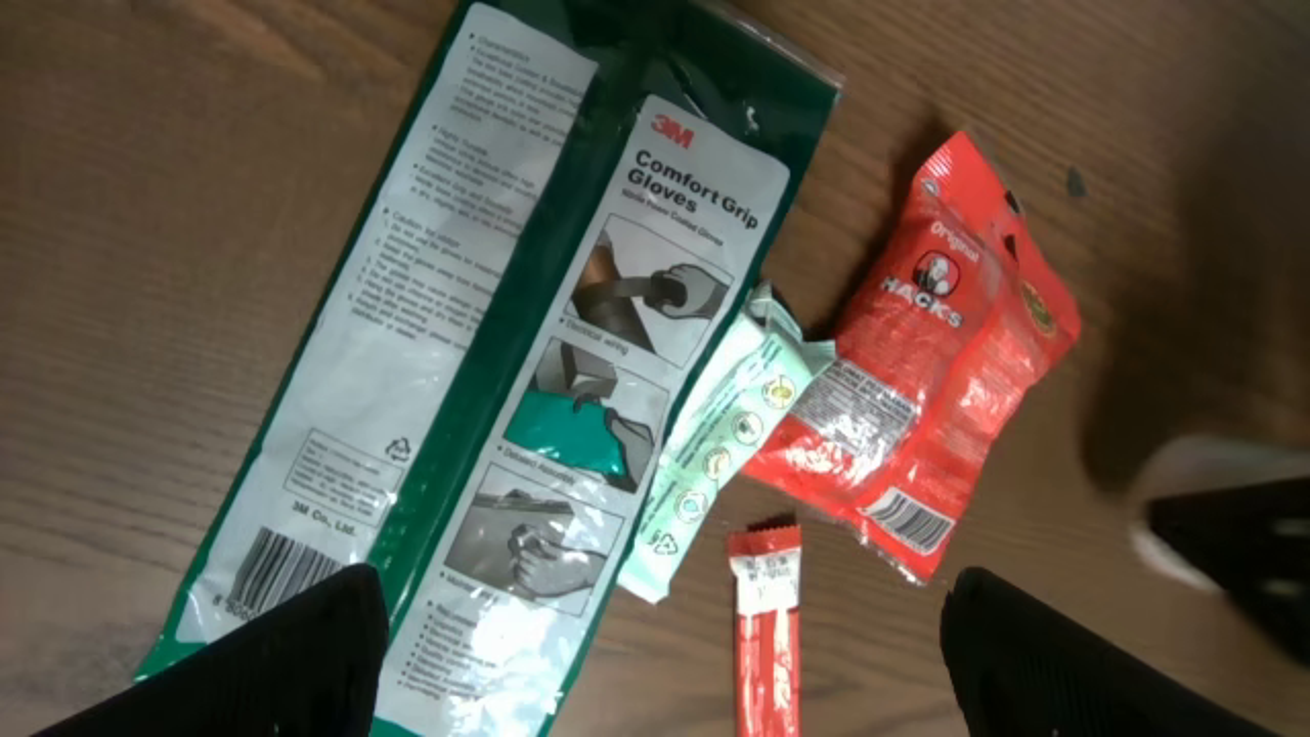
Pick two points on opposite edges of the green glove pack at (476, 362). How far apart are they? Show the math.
True size ≈ 12.7 cm
Endpoints: (325, 291), (658, 449)
Size in the image = sqrt((658 - 325)^2 + (449 - 291)^2) = 369 px
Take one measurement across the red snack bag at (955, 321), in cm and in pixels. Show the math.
True size ≈ 15.3 cm
Endpoints: (837, 516), (1021, 215)
Size in the image = sqrt((1021 - 837)^2 + (516 - 215)^2) = 353 px
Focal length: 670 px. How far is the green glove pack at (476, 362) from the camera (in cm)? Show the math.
Depth = focal length * true size / size in the image = 670 * 12.7 / 369 = 23.1 cm
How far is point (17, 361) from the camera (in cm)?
21.0
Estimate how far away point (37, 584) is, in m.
0.218
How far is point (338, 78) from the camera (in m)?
0.229
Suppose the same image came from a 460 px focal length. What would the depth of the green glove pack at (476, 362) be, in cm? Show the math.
Depth = focal length * true size / size in the image = 460 * 12.7 / 369 = 15.8 cm
